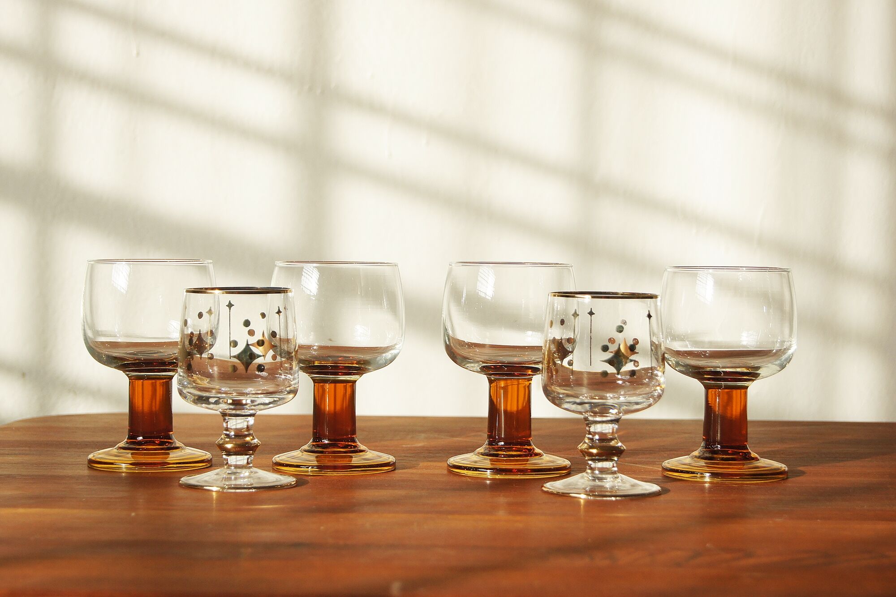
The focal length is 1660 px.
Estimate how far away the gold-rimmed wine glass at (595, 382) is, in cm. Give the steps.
Edges: (602, 291), (602, 498)
True span ~ 11.2 cm
Apparent span = 498 - 291 = 207 px
Depth = focal length * true span / apparent span = 1660 * 11.2 / 207 = 89.8 cm
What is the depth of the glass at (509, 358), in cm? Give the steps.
Edges: (508, 261), (502, 477)
True span ~ 12.6 cm
Apparent span = sqrt((508 - 502)**2 + (477 - 261)**2) = 216 px
Depth = focal length * true span / apparent span = 1660 * 12.6 / 216 = 96.8 cm
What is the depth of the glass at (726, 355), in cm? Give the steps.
Edges: (727, 266), (727, 481)
True span ~ 12.5 cm
Apparent span = 481 - 266 = 215 px
Depth = focal length * true span / apparent span = 1660 * 12.5 / 215 = 96.5 cm
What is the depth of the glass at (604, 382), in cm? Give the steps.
Edges: (602, 291), (602, 498)
True span ~ 11.2 cm
Apparent span = 498 - 291 = 207 px
Depth = focal length * true span / apparent span = 1660 * 11.2 / 207 = 89.8 cm
